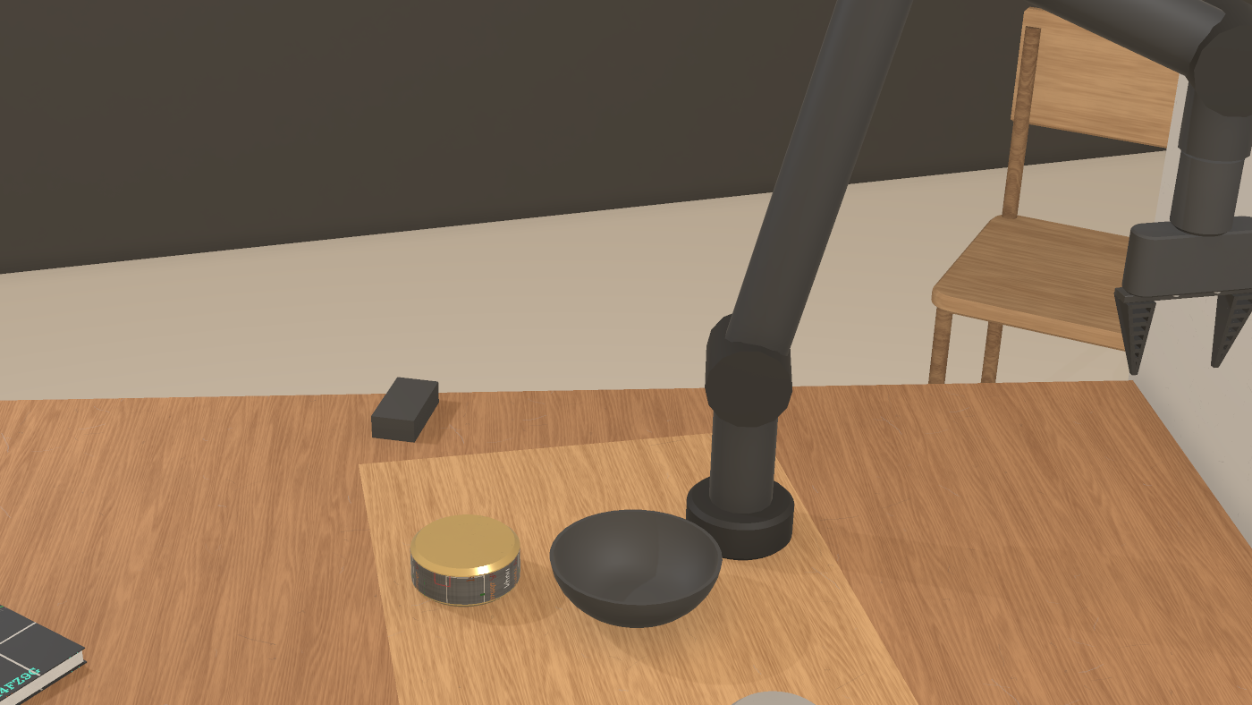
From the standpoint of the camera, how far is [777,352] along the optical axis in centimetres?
137.9

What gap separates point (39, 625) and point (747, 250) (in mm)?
3115

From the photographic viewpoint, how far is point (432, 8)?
4.15 meters

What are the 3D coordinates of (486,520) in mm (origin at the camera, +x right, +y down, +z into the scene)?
(-111, 133, 1427)

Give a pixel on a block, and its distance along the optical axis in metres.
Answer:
[405, 410], 1.612 metres

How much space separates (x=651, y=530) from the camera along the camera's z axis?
4.681ft

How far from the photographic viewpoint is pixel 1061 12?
1256mm

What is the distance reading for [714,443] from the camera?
1433 mm

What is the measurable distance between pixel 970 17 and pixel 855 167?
1.571 ft

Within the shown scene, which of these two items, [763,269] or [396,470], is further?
[396,470]

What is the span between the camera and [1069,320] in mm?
2944

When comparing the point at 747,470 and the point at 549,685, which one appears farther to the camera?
the point at 747,470

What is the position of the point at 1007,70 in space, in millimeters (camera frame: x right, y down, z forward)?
(998, -738, 4723)

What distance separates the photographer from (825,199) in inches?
52.00

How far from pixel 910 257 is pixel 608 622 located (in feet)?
10.10

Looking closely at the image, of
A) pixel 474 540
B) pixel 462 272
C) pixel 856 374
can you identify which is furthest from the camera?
pixel 462 272

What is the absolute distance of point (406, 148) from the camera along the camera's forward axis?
428.4 centimetres

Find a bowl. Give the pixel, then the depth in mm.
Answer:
(635, 566), 1421 mm

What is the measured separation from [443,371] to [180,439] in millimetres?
2127
